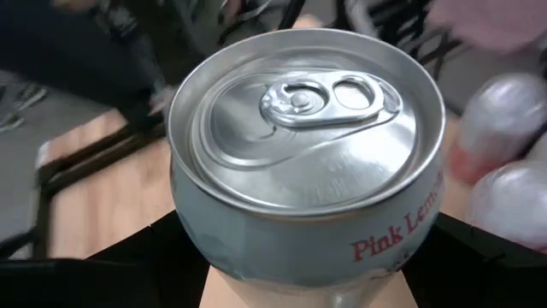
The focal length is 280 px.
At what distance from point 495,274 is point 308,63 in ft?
0.218

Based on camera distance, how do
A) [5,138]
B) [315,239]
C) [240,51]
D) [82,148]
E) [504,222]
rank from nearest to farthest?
[315,239]
[240,51]
[504,222]
[82,148]
[5,138]

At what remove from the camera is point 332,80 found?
0.069m

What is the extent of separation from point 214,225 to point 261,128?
0.024m

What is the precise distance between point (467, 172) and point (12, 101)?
129.55 inches

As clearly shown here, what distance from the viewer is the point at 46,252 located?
49.5 cm

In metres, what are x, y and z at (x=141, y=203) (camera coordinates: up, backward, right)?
(-0.088, -0.528, -0.258)

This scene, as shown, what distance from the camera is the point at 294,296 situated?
62 millimetres

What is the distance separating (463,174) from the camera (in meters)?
0.327

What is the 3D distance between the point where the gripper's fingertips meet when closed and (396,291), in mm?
303

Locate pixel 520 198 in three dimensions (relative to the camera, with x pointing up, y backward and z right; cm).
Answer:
(-3.2, -21.7, 19.4)

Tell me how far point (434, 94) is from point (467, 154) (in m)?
0.295

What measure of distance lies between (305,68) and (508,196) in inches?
9.27

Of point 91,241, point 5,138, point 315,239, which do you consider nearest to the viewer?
point 315,239

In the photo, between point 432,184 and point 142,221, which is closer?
point 432,184

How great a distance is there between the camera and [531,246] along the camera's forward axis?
0.670 ft

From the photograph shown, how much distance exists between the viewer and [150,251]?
0.062 metres

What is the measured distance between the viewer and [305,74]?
2.85 inches

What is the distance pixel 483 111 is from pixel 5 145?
3106mm

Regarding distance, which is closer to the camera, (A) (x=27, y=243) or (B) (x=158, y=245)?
(B) (x=158, y=245)

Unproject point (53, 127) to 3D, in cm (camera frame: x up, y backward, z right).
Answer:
(24.2, -226.6, -184.5)

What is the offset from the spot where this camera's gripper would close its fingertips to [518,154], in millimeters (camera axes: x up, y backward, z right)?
(22, -164, 232)

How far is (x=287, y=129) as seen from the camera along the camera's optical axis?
2.45 inches

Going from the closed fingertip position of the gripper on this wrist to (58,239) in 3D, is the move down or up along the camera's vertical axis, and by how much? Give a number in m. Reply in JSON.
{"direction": "down", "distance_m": 0.134}

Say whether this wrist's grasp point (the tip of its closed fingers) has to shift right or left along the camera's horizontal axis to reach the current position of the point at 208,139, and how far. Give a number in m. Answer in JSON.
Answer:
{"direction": "left", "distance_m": 0.026}

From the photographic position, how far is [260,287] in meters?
0.063

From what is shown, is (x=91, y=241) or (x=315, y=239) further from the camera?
(x=91, y=241)
